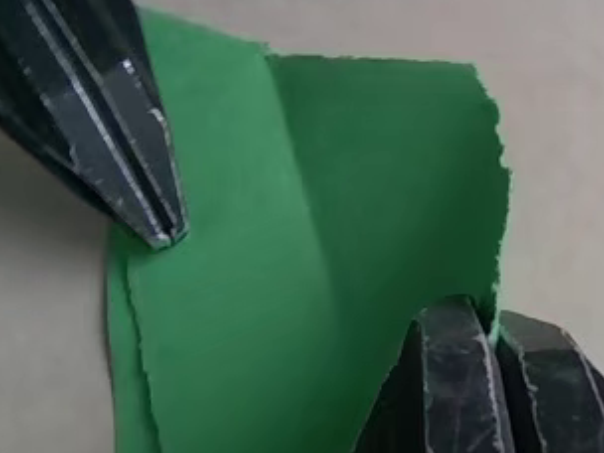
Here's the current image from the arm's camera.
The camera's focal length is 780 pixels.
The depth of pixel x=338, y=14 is 18.2 cm.
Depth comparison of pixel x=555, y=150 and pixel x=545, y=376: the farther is pixel x=555, y=150.
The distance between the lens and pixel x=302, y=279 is 13.7 cm.
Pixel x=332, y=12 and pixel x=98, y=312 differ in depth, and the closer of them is pixel x=98, y=312.
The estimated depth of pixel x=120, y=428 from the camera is 13.5 cm.
